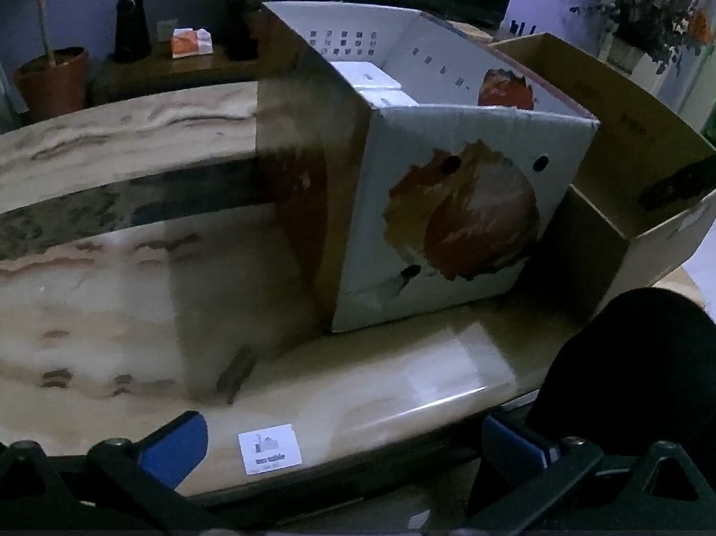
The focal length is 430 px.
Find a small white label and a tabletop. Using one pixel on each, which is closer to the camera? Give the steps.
Small white label: pixel (270, 448), depth ≈ 30.5 cm
Tabletop: pixel (69, 289), depth ≈ 36.3 cm
Compare the depths: 30.5 < 36.3
Closer: small white label
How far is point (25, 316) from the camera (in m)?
0.335
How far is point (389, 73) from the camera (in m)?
0.471
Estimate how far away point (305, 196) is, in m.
0.350
